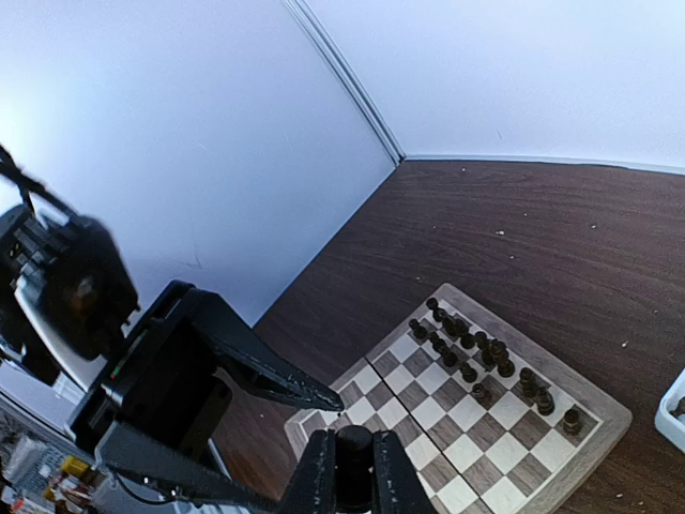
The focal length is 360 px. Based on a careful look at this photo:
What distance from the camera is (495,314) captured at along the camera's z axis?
16.29 inches

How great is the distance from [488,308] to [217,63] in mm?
642

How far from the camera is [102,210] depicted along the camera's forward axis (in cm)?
54.3

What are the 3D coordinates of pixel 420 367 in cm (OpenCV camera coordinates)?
(8.2, 12.9, 39.4)

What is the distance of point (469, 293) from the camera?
0.46 m

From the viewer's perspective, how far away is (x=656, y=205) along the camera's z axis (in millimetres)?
357

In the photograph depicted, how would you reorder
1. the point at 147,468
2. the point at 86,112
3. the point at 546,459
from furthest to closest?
1. the point at 86,112
2. the point at 546,459
3. the point at 147,468

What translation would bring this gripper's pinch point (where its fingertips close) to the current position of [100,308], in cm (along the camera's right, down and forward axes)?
(-9.2, -3.5, 1.8)

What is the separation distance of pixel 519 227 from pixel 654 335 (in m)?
0.25

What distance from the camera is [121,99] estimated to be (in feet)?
1.71

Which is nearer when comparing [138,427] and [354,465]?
[354,465]

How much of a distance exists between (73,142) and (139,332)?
55.4 cm

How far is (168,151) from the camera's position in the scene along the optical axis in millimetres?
596

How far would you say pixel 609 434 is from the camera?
0.23 m

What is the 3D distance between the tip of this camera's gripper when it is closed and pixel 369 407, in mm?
323

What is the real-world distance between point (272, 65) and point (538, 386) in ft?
2.38

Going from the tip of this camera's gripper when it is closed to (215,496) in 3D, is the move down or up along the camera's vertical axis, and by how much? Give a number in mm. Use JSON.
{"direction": "down", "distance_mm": 37}

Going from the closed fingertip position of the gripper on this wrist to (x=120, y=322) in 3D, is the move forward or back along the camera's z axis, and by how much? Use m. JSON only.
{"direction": "forward", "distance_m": 0.033}

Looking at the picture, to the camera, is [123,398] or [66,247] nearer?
[66,247]

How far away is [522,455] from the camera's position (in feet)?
0.85

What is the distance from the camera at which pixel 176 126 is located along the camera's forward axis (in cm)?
59.4

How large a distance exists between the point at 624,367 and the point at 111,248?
0.40 metres

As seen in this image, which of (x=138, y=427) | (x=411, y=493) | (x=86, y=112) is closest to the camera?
(x=411, y=493)

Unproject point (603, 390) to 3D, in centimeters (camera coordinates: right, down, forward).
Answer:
(24.5, 13.1, 27.3)

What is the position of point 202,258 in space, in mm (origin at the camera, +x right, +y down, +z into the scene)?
(-284, 9, 672)

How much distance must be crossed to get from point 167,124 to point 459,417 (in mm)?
651

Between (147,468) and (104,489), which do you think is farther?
(104,489)
